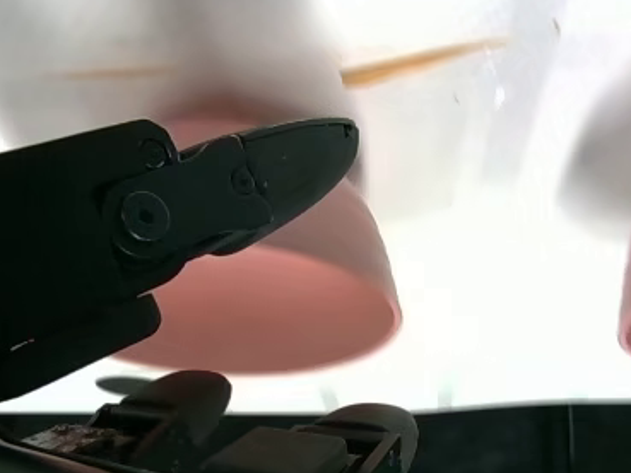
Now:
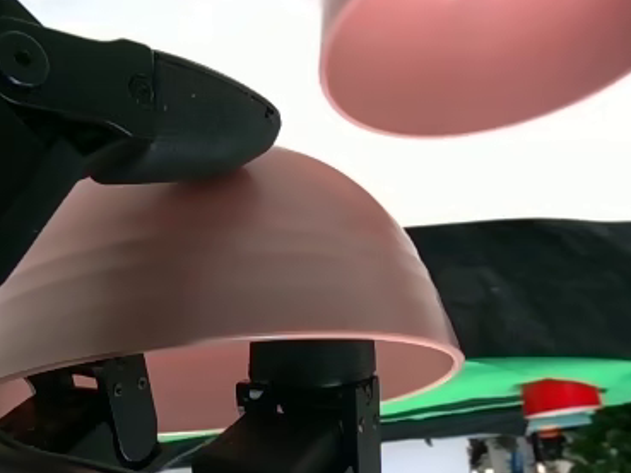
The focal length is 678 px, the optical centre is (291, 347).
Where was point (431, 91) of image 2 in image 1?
out of view
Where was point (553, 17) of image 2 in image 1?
out of view
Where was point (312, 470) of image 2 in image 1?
on the gripper
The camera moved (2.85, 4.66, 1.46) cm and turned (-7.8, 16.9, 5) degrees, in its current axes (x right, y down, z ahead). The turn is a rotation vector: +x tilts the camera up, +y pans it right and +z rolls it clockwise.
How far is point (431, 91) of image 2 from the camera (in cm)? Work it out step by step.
In image 1: out of view, so can't triangulate
Estimated depth ~ 25.6 cm
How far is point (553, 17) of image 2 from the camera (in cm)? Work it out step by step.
In image 1: out of view, so can't triangulate
Estimated depth ~ 23.8 cm
